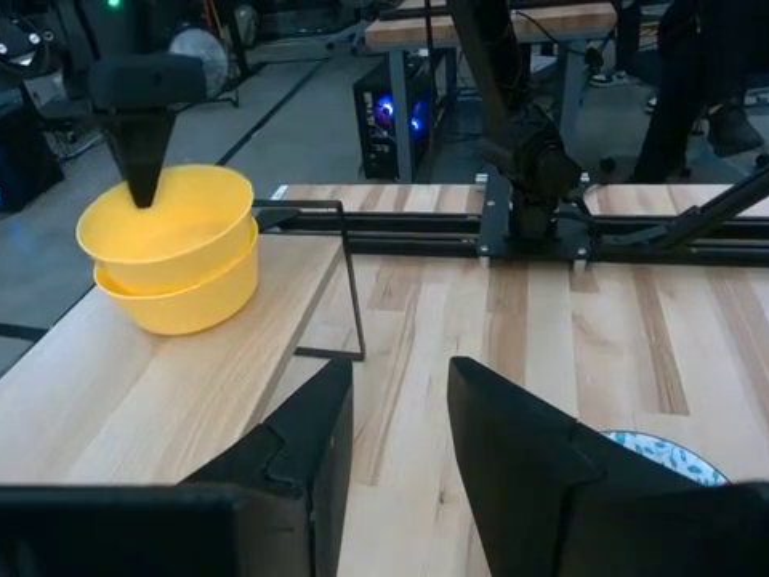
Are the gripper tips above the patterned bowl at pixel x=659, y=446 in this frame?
Yes.
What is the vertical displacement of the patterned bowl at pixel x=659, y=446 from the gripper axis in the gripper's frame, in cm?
From the hand camera's perspective, the patterned bowl at pixel x=659, y=446 is offset from the gripper centerline by 16.4 centimetres down.
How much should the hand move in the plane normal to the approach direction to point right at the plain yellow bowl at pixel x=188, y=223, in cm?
The sideways and vertical offset from the gripper's axis to the plain yellow bowl at pixel x=188, y=223 is 14.1 centimetres left and 3.0 centimetres down.
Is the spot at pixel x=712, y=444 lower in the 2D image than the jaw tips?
Yes.
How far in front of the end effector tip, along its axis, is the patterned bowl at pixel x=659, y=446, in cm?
Along where the gripper points, the separation between its tips and the patterned bowl at pixel x=659, y=446 is 20.1 centimetres.
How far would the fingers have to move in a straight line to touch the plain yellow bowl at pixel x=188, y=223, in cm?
Distance from the claw tips to the plain yellow bowl at pixel x=188, y=223 is estimated at 32.9 centimetres.
